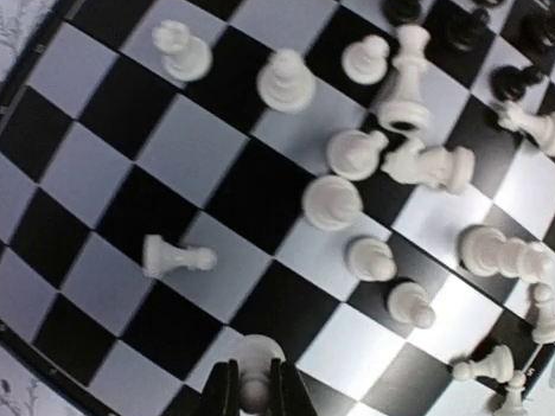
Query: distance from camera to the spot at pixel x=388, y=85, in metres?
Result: 0.143 metres
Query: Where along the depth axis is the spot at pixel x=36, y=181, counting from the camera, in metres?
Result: 0.145 metres
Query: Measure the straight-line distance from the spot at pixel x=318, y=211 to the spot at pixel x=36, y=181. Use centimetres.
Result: 11.3 centimetres
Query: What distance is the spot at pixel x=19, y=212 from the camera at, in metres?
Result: 0.146 metres
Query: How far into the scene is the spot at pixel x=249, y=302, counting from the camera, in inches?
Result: 5.8 inches
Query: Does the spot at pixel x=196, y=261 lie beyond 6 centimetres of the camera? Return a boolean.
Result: True
